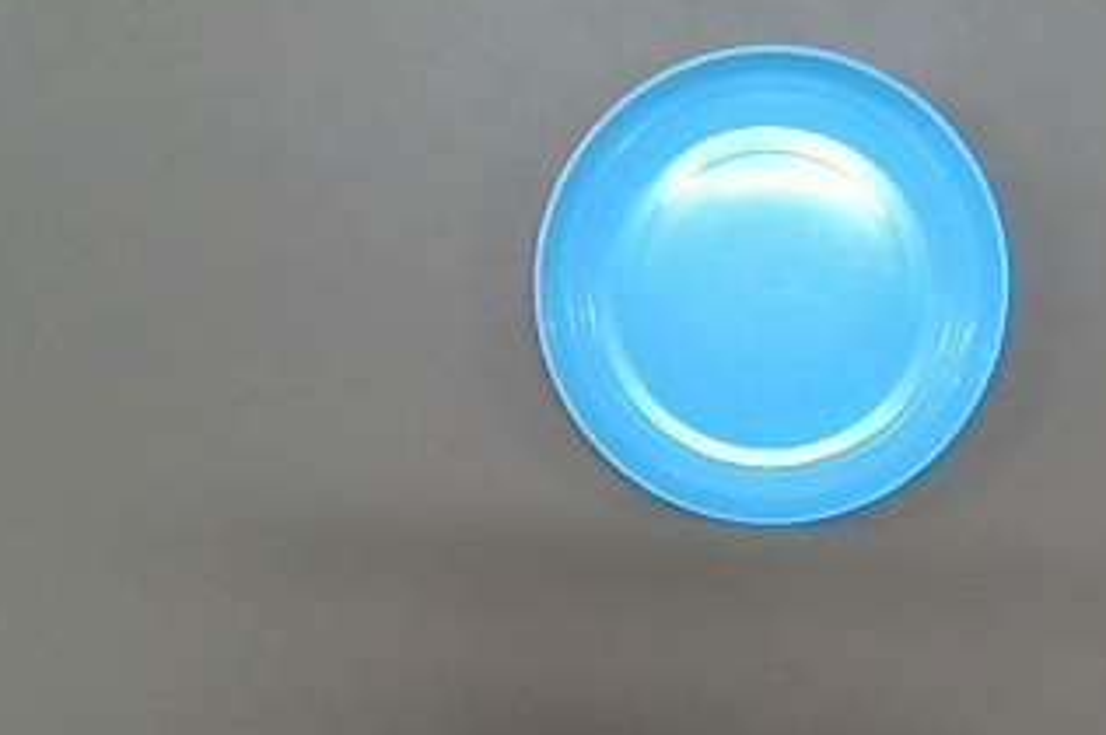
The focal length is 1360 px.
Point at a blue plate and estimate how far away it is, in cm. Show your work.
Position in the image: (771, 264)
Edges: (771, 47), (771, 523)
Size in the image = 523 - 47 = 476 px
Actual size: about 19.7 cm
Depth = focal length * actual size / size in the image = 1360 * 19.7 / 476 = 56.3 cm
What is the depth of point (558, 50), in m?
0.57
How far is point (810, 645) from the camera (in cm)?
62.1
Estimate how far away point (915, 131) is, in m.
0.56
